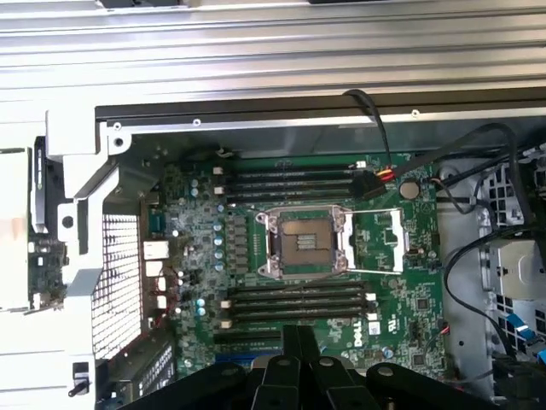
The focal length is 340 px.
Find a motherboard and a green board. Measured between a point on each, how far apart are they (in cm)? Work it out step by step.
Motherboard: at (277, 245), depth: about 35.7 cm
Green board: at (209, 225), depth: about 35.9 cm
Offset across the image: about 7.6 cm
Depth offset = 35.9 - 35.7 = 0.2 cm
Straight-line distance = sqrt(offset across the image^2 + depth offset^2) = sqrt(7.6^2 + 0.2^2) = 7.6 cm
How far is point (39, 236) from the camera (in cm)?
30.4
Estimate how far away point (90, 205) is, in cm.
22.3
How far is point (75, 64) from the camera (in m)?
0.386
